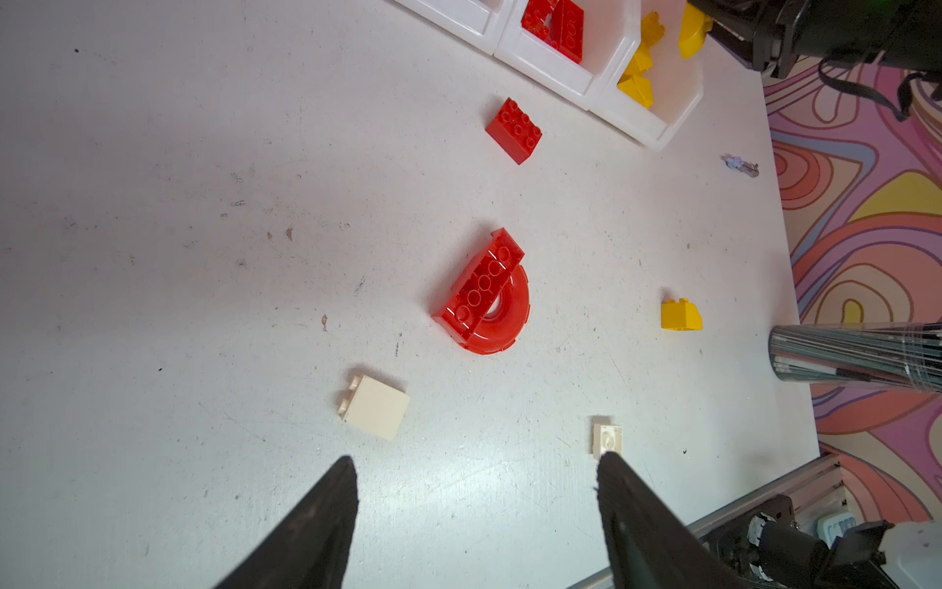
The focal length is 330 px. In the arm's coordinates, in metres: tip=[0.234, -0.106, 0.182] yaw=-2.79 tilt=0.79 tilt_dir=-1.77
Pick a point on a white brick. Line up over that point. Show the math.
White brick: at (376, 414)
Going straight down, the gripper lands at: (367, 405)
Error right in the picture ≈ 0.006 m
Error up in the picture ≈ -0.006 m
Picture right, in the arm's axes = (cos(yaw), sin(yaw)) = (cos(-2.79), sin(-2.79)) = (-0.939, -0.344)
Picture up, in the arm's axes = (-sin(yaw), cos(yaw)) = (0.344, -0.939)
Move = error right * picture right + error up * picture up = 0.006 * (-0.939, -0.344) + (-0.006) * (0.344, -0.939) = (-0.008, 0.004) m
Target = tip + move = (0.234, -0.106) + (-0.008, 0.004) = (0.226, -0.102) m
Distance to move = sqrt((-0.008)^2 + 0.004^2) = 0.009 m
Lined up to begin with (within 0.02 m)? 0.009 < 0.02, so yes
